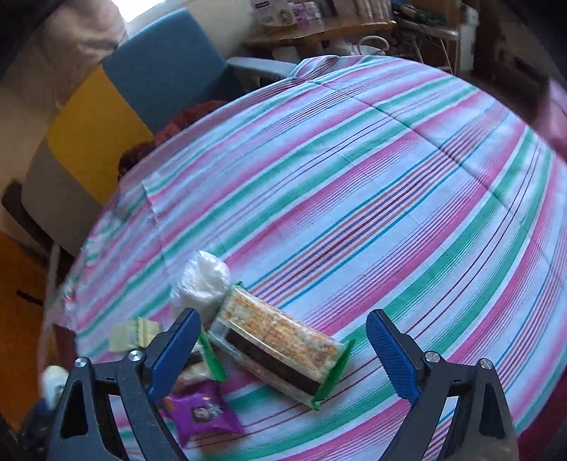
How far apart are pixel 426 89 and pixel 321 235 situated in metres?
0.311

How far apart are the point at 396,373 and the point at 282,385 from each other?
0.078m

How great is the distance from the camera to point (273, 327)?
0.462ft

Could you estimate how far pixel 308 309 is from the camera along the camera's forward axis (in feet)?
0.515

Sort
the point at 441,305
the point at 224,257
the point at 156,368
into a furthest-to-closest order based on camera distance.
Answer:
the point at 224,257 > the point at 441,305 > the point at 156,368

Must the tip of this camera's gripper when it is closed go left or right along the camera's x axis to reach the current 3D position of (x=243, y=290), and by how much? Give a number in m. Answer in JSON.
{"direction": "left", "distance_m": 0.031}

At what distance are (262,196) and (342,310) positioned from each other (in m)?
0.135

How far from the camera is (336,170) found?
201mm

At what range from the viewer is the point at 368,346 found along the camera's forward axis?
0.429 ft

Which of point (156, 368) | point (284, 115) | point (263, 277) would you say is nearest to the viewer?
point (156, 368)

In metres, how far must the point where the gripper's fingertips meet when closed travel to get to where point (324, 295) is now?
0.042

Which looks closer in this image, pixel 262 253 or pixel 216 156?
pixel 262 253

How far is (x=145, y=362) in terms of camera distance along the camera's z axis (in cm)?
6.2

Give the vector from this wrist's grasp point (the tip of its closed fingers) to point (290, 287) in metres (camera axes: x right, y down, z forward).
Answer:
(0.005, -0.006, 0.040)

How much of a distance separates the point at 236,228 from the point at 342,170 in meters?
0.120

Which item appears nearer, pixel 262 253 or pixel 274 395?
pixel 274 395

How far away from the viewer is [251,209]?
21.5 centimetres

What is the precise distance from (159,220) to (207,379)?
215 mm

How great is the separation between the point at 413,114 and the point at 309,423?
0.342 metres

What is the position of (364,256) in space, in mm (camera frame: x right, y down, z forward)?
(63, 7, 159)

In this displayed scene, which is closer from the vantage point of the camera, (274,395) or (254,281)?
(274,395)

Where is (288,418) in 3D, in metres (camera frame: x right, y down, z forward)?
(0.004, 0.124, 0.124)

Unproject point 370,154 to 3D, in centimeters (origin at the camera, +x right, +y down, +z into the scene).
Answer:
(9.0, -9.7, 19.7)

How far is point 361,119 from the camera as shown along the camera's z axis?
0.728 feet

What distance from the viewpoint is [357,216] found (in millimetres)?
174

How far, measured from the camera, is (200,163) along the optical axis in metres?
0.281

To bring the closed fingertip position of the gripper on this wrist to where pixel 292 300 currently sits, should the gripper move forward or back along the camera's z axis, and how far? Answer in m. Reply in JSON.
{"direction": "forward", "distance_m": 0.035}
